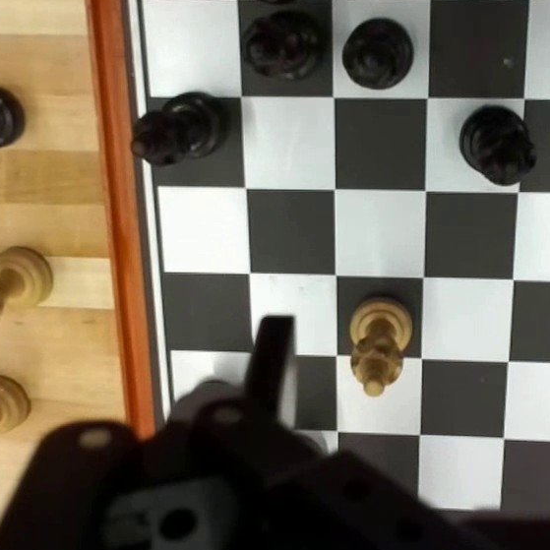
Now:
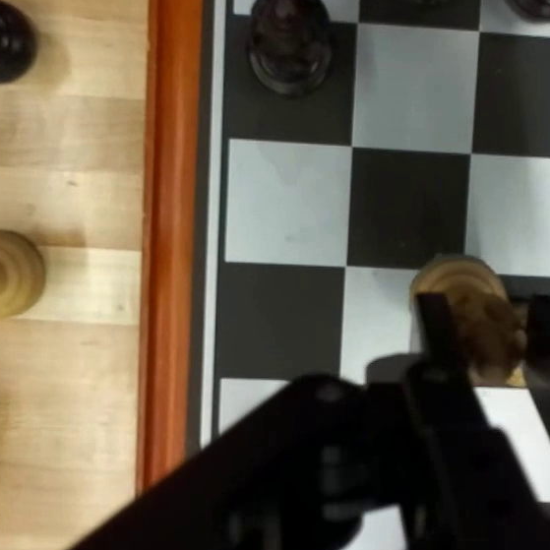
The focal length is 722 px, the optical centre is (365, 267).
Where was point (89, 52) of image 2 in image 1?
[61, 119]
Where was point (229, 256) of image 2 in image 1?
[167, 268]
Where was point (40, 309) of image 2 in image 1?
[53, 299]
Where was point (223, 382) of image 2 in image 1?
[172, 353]
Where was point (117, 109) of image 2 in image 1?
[86, 159]
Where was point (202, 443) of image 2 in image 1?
[164, 393]
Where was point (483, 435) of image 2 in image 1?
on the gripper
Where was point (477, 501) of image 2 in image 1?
on the gripper
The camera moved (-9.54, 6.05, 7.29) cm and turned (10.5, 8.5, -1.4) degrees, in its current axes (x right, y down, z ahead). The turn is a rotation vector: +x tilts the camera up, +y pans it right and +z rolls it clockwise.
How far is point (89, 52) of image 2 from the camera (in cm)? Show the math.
In image 1: (61, 119)
Lens distortion: small
With the camera's turn undone = (61, 119) rotated by (-10.5, -8.5, 1.4) degrees = (-64, 238)
Parallax in y = 238 - 52 = 186 px
Pixels from centre = 238 - 267 = -29 px
Depth = (focal length * move down - pixels from centre * move ahead) / parallax = (722 * 6.05 - (-29) * 7.29) / 186 = (4368.1 - (-211.41)) / 186 = 4579.51 / 186 = 24.6 cm
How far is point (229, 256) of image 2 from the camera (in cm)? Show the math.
In image 1: (167, 268)
Lens distortion: small
With the camera's turn undone = (167, 268) rotated by (-10.5, -8.5, 1.4) degrees = (39, 399)
Parallax in x = 39 - 229 = -190 px
Pixels from centre = 39 - 365 = -326 px
Depth = (focal length * move right - pixels from centre * move ahead) / parallax = (722 * (-9.54) - (-326) * 7.29) / (-190) = (-6887.88 - (-2376.54)) / (-190) = -4511.34 / (-190) = 23.7 cm
